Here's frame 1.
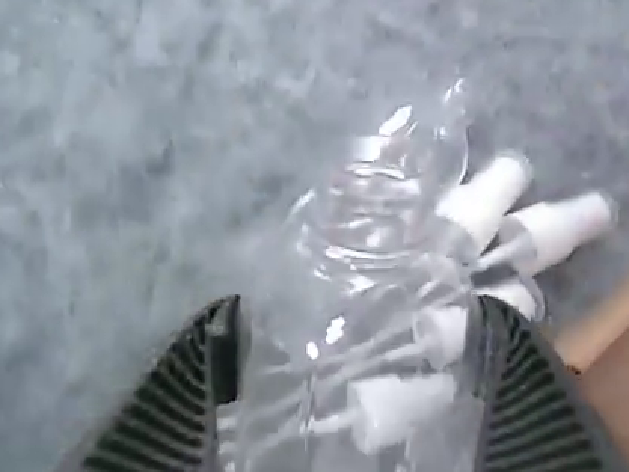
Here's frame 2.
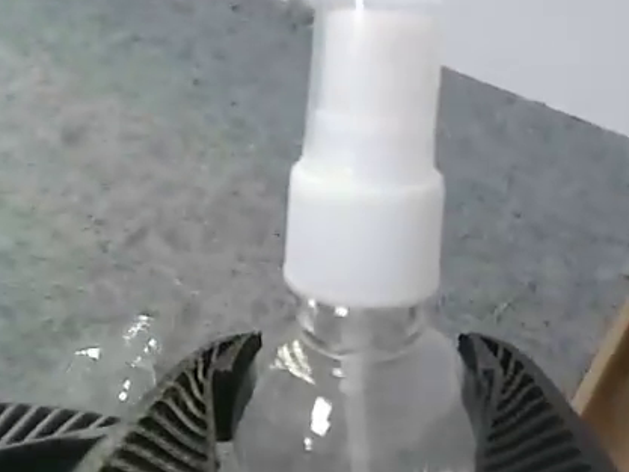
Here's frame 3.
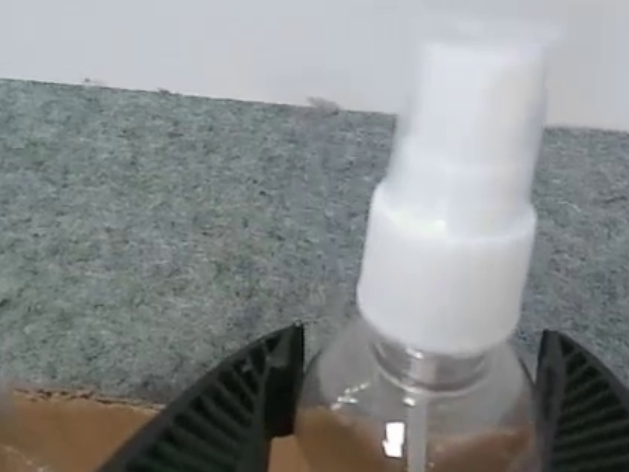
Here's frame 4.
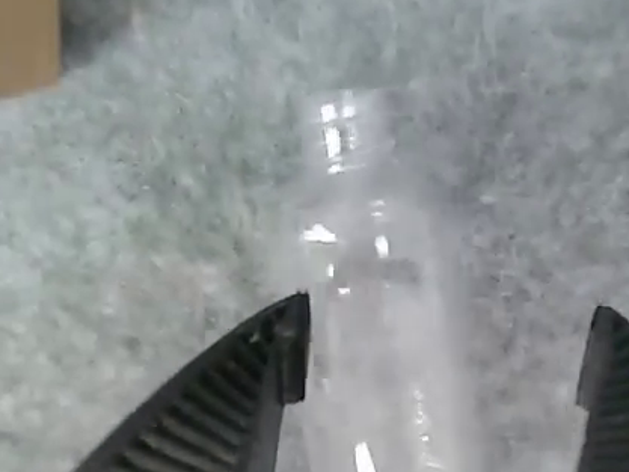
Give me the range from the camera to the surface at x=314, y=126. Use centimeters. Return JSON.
{"estimate_cm": 16.3}
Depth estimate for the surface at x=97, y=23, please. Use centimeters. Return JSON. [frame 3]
{"estimate_cm": 35.1}
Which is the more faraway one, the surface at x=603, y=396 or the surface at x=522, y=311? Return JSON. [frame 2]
{"estimate": "surface at x=522, y=311"}
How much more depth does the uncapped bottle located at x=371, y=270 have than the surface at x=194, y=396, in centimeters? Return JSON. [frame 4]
{"estimate_cm": 6.7}
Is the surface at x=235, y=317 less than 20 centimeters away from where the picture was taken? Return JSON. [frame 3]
{"estimate": false}
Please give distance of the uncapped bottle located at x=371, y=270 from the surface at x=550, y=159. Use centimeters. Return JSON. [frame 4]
{"estimate_cm": 5.3}
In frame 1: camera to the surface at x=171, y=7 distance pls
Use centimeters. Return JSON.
{"estimate_cm": 27.7}
